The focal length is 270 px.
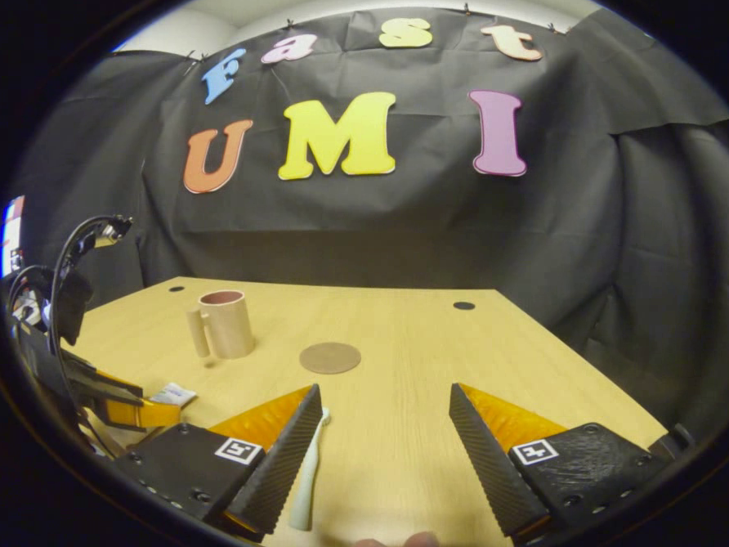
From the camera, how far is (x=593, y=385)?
0.746 ft

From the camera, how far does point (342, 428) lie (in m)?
0.235

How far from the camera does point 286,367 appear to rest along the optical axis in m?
0.354

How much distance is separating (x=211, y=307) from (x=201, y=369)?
11.3 cm

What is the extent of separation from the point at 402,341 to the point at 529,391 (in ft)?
0.766

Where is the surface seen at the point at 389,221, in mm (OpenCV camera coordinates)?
(65, -156, 683)

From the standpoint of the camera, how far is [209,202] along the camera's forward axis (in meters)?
0.777

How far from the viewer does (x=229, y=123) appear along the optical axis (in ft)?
2.397

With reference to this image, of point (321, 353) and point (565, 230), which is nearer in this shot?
point (321, 353)

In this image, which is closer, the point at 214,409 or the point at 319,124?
the point at 214,409

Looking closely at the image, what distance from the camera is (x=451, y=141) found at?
1.925 feet

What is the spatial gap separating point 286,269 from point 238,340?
0.431 m

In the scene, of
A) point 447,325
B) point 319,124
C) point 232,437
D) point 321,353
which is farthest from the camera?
point 319,124

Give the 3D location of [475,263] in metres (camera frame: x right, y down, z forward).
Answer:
(0.307, -0.031, 0.682)

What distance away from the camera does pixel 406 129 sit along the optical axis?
2.011 ft

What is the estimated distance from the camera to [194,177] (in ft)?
2.571

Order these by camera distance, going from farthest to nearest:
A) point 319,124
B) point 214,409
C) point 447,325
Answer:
1. point 319,124
2. point 447,325
3. point 214,409

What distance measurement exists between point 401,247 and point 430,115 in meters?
0.440

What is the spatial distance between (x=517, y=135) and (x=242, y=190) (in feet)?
2.808

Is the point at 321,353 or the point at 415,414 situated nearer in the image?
the point at 415,414

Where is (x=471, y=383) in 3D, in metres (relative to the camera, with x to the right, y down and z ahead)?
(0.138, 0.167, 0.299)

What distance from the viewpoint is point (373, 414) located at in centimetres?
25.7

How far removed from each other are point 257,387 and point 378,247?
51.7cm
